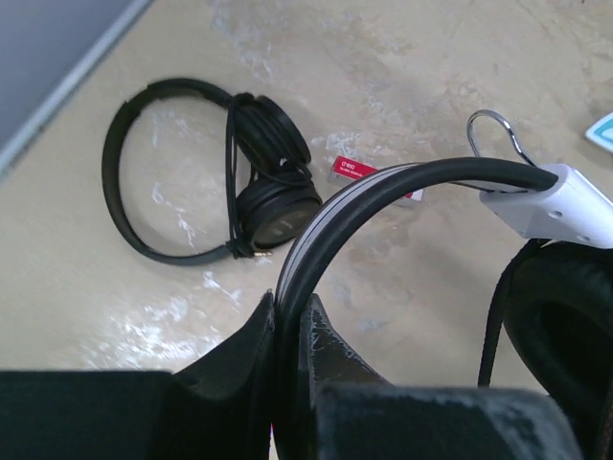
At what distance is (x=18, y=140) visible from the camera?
0.37 metres

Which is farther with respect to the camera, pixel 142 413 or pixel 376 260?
pixel 376 260

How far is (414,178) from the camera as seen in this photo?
12.5cm

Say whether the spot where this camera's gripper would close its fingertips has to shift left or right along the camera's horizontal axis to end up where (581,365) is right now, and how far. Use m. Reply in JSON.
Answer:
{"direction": "right", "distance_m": 0.122}

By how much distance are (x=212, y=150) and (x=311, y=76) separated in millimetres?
112

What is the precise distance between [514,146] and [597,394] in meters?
0.26

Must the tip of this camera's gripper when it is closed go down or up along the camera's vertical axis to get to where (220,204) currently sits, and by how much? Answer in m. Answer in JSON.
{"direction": "up", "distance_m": 0.048}

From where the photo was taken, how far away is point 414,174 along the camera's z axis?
0.12 meters

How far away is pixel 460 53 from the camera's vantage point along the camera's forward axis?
1.251ft

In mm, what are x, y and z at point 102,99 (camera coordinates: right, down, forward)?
(-176, -113, 361)

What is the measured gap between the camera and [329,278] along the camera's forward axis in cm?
36.3

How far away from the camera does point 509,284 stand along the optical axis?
187mm

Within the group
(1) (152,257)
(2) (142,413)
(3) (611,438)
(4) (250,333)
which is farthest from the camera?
(1) (152,257)

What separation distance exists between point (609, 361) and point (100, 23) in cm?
44.8

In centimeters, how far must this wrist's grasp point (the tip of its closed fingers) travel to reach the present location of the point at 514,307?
10.8

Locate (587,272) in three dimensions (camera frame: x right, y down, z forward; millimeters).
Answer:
(105, 16, 149)

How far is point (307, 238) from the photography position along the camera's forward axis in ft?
0.44

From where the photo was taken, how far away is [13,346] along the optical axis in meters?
0.35

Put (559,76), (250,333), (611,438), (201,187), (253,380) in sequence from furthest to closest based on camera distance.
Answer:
(559,76) > (201,187) > (611,438) > (250,333) > (253,380)

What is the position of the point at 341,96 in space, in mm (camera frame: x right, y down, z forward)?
(32, -121, 373)

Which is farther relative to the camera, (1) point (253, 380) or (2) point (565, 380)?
(2) point (565, 380)

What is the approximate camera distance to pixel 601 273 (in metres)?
0.15

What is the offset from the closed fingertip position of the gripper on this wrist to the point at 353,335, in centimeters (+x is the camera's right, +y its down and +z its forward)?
(4.5, 6.7, 21.3)

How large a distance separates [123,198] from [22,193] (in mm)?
83

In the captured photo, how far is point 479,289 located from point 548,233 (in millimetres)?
231

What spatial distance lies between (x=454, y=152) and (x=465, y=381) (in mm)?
209

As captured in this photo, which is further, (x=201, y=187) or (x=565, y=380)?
(x=201, y=187)
